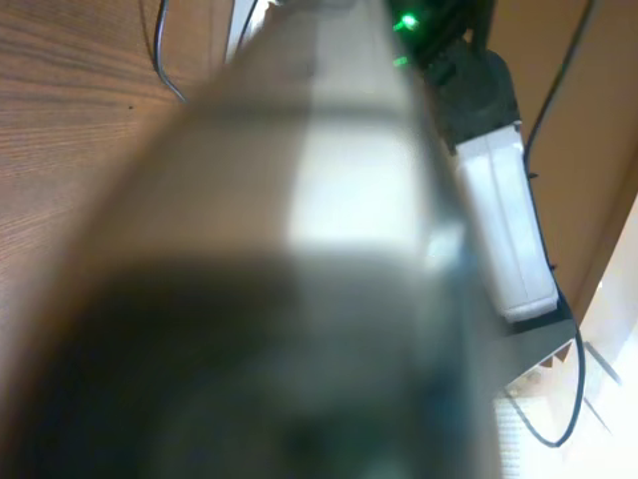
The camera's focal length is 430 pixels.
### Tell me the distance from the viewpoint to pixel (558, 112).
845 millimetres

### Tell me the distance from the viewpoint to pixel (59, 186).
267 millimetres

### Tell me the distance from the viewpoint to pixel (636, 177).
850 millimetres

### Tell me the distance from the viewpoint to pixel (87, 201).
300 millimetres

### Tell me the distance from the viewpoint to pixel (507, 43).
817 millimetres

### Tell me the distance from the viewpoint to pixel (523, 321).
386 millimetres

